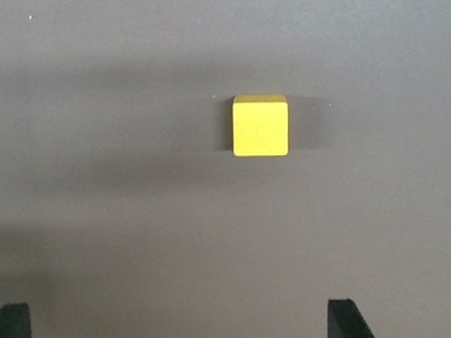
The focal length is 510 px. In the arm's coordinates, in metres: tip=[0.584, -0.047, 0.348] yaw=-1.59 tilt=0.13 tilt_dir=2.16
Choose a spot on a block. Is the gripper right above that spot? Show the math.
Block: at (261, 127)
Where the gripper would land: (233, 127)
Gap right in the picture ≈ 0.026 m
Gap up in the picture ≈ 0.000 m
Picture right, in the arm's axes = (cos(yaw), sin(yaw)) = (cos(-1.59), sin(-1.59)) = (-0.019, -1.000)
Picture up, in the arm's axes = (-sin(yaw), cos(yaw)) = (1.000, -0.019)
Move = gap right × picture right + gap up × picture up = 0.026 × (-0.019, -1.000) + 0.000 × (1.000, -0.019) = (0.000, -0.026) m
Goal = tip + move = (0.584, -0.047) + (0.000, -0.026) = (0.584, -0.073) m
Distance to move = √(0.000² + (-0.026)²) = 0.026 m
Lined up (within 0.02 m)? 0.026 ≥ 0.02, so no
